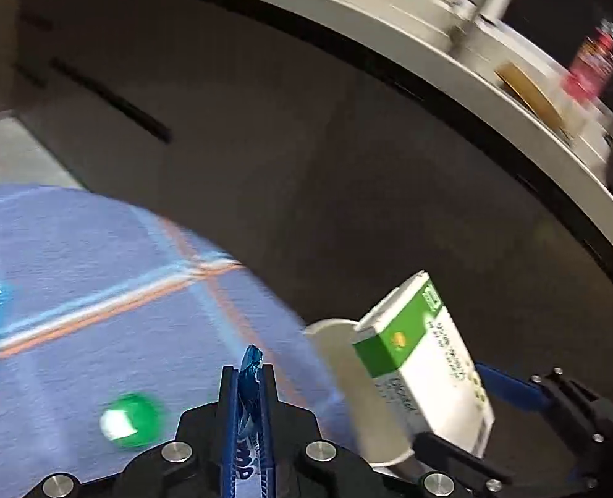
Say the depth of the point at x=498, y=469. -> 13.3 cm
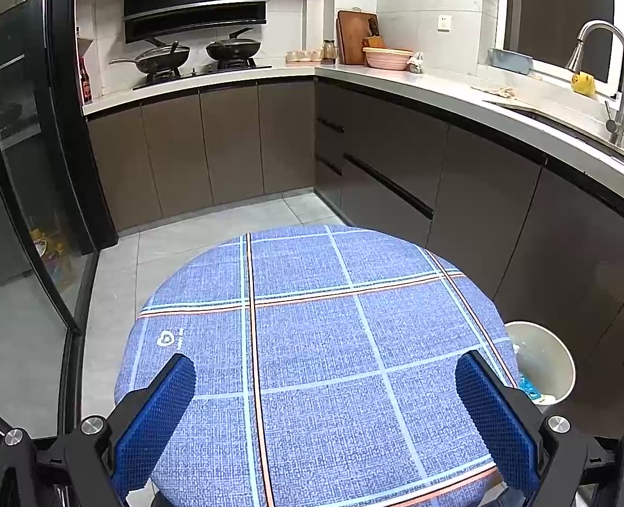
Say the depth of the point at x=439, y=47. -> 139.6 cm
